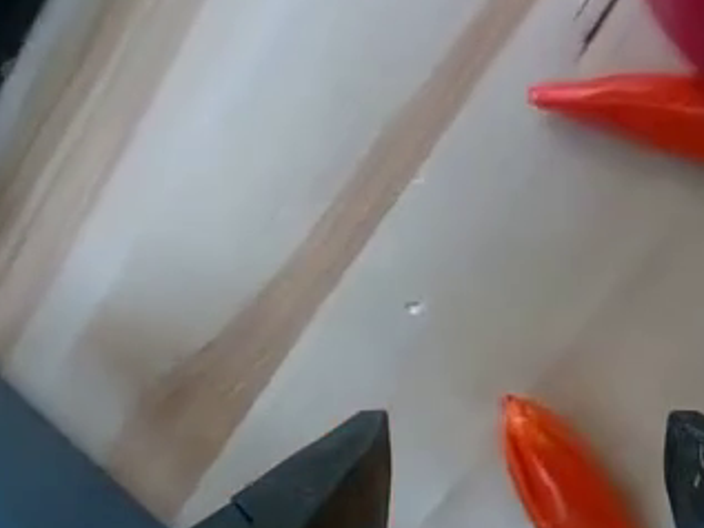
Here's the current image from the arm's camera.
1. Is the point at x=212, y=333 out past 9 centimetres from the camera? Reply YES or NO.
YES
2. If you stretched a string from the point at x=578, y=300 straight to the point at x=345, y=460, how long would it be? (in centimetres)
The distance is about 6.0 centimetres.
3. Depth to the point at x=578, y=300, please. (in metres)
It's about 0.126 metres away.
